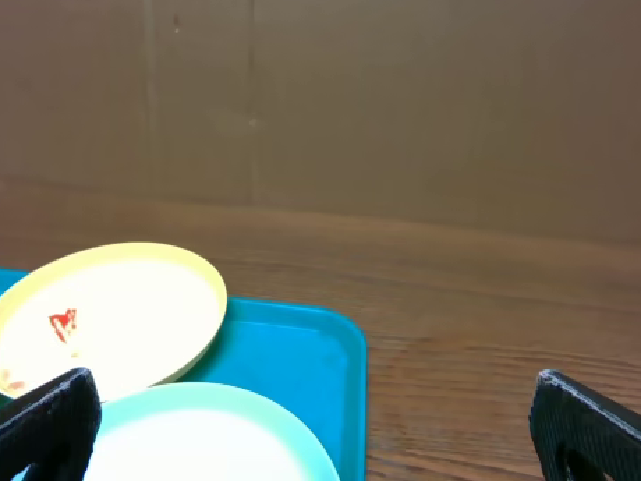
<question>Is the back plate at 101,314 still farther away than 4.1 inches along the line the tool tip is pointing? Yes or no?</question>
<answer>Yes.</answer>
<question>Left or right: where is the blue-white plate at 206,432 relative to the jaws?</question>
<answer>I'd say left.</answer>
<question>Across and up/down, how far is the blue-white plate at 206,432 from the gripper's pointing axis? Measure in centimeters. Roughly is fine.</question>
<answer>To line the gripper up with the blue-white plate at 206,432 in its own frame, it should move 7 centimeters to the left and 16 centimeters down.</answer>
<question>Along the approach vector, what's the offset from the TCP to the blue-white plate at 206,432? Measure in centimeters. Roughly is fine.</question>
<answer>I'd say 13 centimeters.</answer>
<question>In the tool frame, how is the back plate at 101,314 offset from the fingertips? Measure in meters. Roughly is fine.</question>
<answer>In the end effector's own frame, reaching the back plate at 101,314 takes a move of 0.18 meters to the left, 0.16 meters down and 0.25 meters forward.</answer>
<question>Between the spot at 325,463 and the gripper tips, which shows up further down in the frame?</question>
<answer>In the frame, the spot at 325,463 appears further down.</answer>
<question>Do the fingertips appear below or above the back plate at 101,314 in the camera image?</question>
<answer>The fingertips appear below the back plate at 101,314 in the camera image.</answer>
